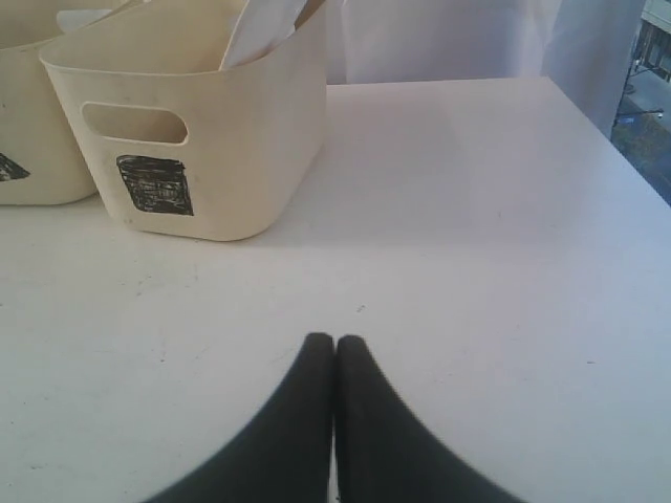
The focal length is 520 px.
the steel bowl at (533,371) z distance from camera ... steel bowl not found
distance from the square bin at (211,137) to the spot at pixel (134,190) ... 8.4 cm
